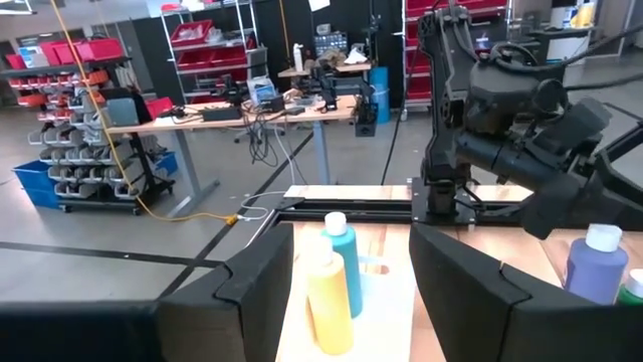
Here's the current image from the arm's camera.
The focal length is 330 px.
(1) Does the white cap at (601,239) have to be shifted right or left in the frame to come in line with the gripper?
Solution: left
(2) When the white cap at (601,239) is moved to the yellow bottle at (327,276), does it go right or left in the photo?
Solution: left
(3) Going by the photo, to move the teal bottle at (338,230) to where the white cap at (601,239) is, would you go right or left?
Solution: right
